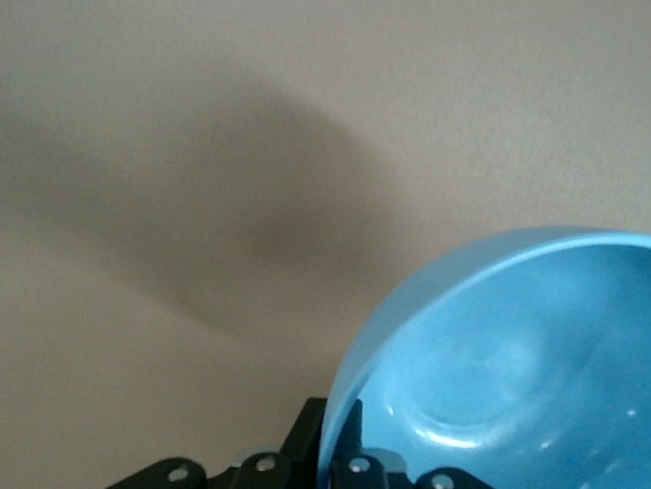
Query: At what distance from the camera does the bowl seen at x=551, y=394 appear?
Result: ~7.0 in
Query: Which is nearest the camera out of point x=609, y=484 and point x=400, y=34?
Result: point x=609, y=484
Query: Could you estimate how far point x=427, y=35 is from the camera?
Result: ~10.1 in
Query: Could you estimate how far point x=31, y=343 is from the camera?
Result: ~11.7 in
